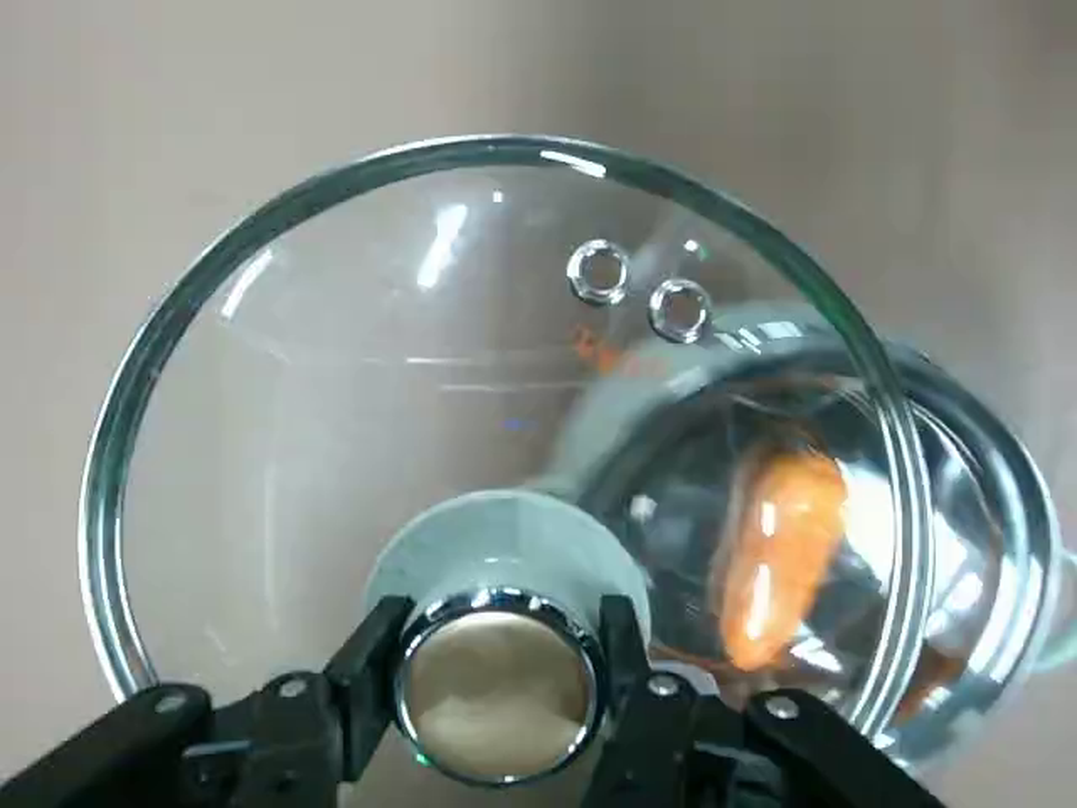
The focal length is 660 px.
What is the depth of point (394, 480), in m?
0.38
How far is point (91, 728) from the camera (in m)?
0.09
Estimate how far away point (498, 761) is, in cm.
12.3
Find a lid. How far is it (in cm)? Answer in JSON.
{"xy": [394, 344], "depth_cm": 34.5}
